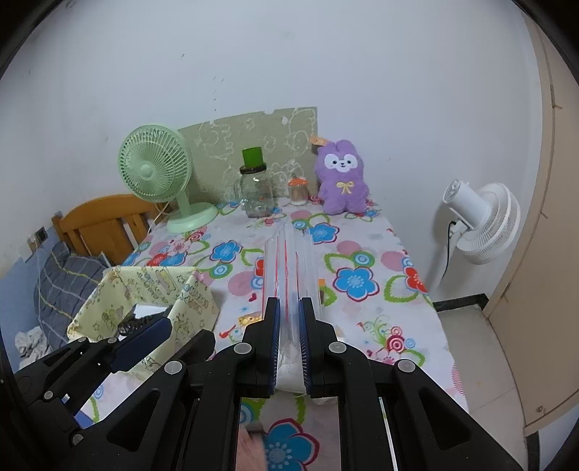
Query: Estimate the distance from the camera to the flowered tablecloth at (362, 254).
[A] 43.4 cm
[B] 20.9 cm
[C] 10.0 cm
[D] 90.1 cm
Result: [A] 43.4 cm
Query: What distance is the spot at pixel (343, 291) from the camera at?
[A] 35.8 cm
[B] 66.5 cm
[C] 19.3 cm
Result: [A] 35.8 cm
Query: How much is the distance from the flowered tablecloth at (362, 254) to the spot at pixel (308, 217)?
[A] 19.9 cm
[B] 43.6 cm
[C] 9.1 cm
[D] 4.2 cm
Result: [A] 19.9 cm
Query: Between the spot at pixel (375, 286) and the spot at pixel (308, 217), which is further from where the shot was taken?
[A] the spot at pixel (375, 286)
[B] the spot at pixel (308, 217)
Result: [B] the spot at pixel (308, 217)
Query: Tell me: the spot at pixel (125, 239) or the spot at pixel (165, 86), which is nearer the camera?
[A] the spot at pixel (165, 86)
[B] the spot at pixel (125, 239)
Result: [A] the spot at pixel (165, 86)
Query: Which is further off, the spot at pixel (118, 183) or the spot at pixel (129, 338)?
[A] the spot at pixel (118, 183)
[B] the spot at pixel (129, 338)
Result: [A] the spot at pixel (118, 183)
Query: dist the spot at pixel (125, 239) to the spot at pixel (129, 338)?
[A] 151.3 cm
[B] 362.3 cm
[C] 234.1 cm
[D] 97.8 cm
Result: [D] 97.8 cm
